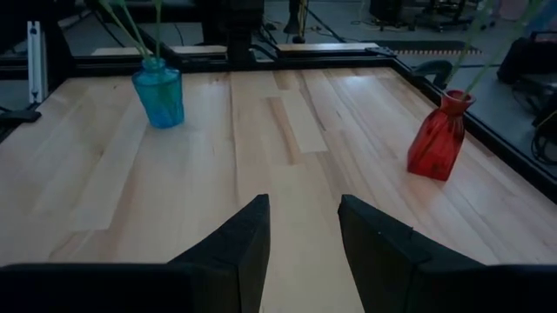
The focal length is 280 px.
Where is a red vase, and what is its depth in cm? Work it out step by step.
Location: (433, 150)
Edges: (424, 175), (457, 91)
Size in pixels = sqrt((457 - 424)^2 + (175 - 91)^2) = 90 px
Real size ≈ 11.4 cm
Distance from the camera = focal length * real size / size in pixels = 280 * 11.4 / 90 = 35.5 cm
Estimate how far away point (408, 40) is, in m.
3.544
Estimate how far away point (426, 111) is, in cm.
52.0
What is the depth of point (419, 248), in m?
0.065
